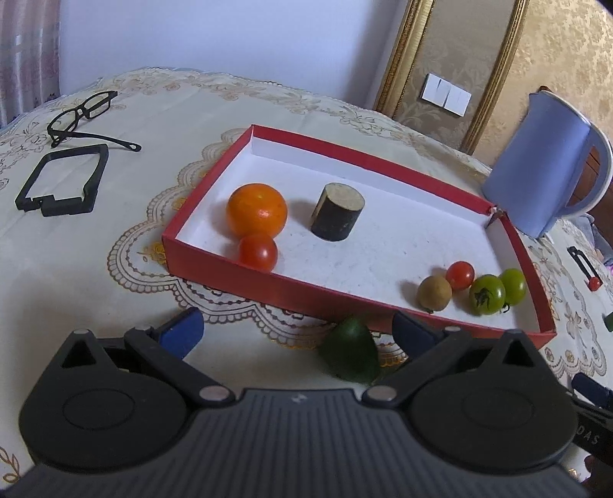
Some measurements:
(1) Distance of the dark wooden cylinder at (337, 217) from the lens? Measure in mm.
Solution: The depth is 205 mm.
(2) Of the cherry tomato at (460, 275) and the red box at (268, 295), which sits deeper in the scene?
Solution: I think the cherry tomato.
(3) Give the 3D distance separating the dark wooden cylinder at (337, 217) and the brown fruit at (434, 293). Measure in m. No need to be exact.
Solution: 0.09 m
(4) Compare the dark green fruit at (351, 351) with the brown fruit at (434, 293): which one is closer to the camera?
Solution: The dark green fruit is nearer.
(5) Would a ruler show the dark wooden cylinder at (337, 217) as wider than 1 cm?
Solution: yes
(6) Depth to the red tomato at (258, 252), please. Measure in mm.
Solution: Somewhere near 168 mm.
